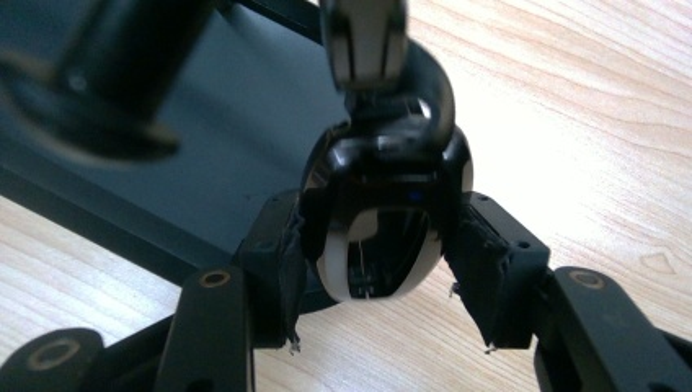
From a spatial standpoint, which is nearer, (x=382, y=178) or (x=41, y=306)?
(x=382, y=178)

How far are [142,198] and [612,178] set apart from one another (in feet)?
0.89

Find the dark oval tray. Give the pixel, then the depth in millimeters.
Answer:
[204, 172], 203 millimeters

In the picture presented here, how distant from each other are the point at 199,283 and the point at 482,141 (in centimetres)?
18.0

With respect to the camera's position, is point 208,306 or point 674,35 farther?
point 674,35

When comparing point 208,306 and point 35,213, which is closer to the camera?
point 208,306

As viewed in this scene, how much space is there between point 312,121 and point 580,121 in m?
0.15

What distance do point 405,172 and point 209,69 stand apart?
0.17m

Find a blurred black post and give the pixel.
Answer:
(88, 74)

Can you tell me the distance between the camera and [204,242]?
0.669 ft

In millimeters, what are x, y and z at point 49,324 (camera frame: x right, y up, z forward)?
(-172, -75, 205)

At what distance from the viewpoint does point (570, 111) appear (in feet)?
0.67

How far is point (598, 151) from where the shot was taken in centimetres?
20.3

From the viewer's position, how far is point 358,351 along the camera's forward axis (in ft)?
0.67

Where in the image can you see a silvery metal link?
[364, 41]

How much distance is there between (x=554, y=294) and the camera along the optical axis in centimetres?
6.5

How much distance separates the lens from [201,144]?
203 millimetres

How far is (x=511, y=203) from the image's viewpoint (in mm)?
204

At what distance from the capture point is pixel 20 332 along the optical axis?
8.09 inches

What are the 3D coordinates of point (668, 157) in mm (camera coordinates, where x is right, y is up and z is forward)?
(186, 22, 203)
